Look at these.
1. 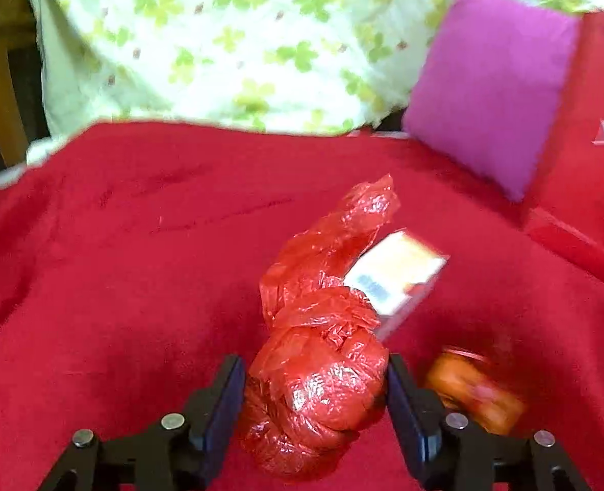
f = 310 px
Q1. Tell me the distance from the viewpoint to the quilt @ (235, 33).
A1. 64.0 cm

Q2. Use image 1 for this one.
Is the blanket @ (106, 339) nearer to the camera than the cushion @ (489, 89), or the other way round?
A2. The blanket

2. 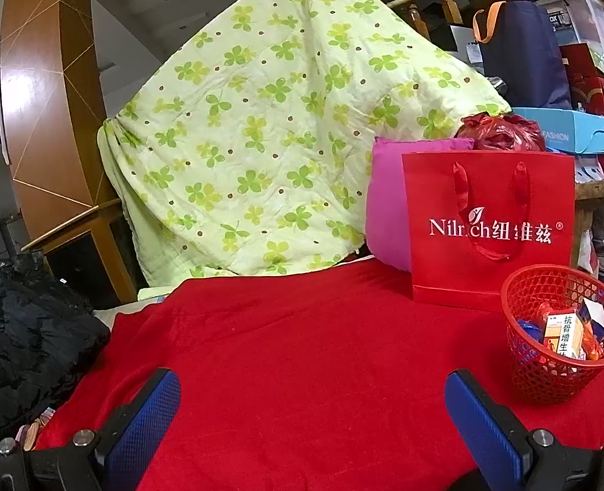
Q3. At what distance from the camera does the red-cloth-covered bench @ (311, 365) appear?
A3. 59.2 cm

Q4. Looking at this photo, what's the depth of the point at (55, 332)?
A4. 56.0 cm

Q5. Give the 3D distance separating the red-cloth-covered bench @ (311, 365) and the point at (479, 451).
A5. 55.0 cm

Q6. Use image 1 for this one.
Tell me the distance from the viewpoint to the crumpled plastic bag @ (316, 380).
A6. 9.0 cm

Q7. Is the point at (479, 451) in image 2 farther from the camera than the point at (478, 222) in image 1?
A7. No

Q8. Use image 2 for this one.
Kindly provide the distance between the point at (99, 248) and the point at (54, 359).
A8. 58.0 cm

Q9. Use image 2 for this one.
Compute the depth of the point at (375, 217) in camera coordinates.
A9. 92.1 cm

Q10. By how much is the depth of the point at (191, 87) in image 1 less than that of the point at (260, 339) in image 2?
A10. 12.8 cm

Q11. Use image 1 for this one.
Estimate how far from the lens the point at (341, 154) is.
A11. 50.1 cm

